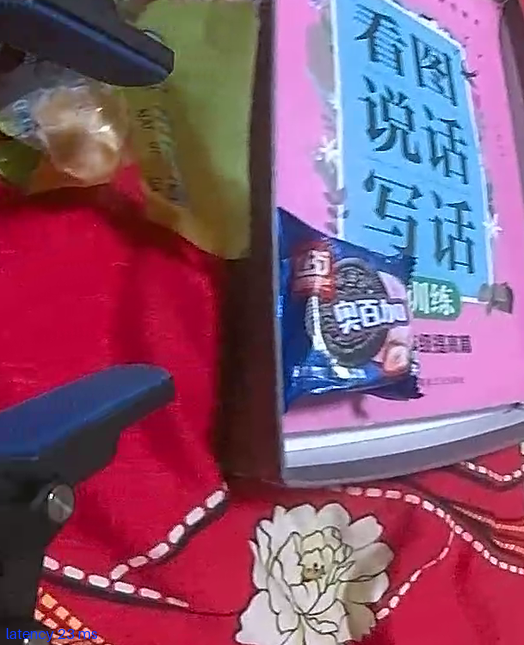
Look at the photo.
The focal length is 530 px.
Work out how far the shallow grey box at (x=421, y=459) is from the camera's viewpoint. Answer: around 19.6 cm
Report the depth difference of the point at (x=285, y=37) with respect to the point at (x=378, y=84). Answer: around -3.1 cm
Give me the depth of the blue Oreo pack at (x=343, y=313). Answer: around 17.5 cm
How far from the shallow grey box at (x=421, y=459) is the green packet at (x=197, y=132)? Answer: around 14.5 cm
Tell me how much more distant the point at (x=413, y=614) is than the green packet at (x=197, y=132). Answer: around 8.2 cm
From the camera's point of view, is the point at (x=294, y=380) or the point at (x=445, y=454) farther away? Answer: the point at (x=445, y=454)
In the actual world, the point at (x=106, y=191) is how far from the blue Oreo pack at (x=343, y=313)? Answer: around 8.8 cm
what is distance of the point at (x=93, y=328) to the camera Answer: around 15.6 cm
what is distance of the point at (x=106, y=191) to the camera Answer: around 16.4 cm
